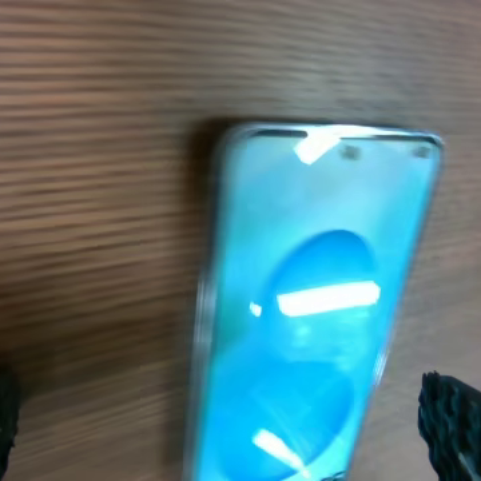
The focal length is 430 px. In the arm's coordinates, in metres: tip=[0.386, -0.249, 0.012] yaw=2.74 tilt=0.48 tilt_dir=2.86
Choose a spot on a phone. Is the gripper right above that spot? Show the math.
Phone: pixel (325, 186)
Where the gripper would land: (178, 333)
Gap right in the image ≈ 0.035 m
Gap up in the image ≈ 0.040 m
Image right, in the arm's axes = (cos(yaw), sin(yaw)) = (cos(2.74), sin(2.74)) = (-0.920, 0.391)
Image up, in the arm's axes = (-sin(yaw), cos(yaw)) = (-0.391, -0.920)
Move = gap right · image right + gap up · image up = 0.035 · (-0.920, 0.391) + 0.040 · (-0.391, -0.920) = (-0.048, -0.023) m
New position = tip + move = (0.386, -0.249) + (-0.048, -0.023) = (0.338, -0.272) m
Distance to move = √((-0.048)² + (-0.023)²) = 0.053 m
Lined up (within 0.02 m)? 0.053 ≥ 0.02, so no
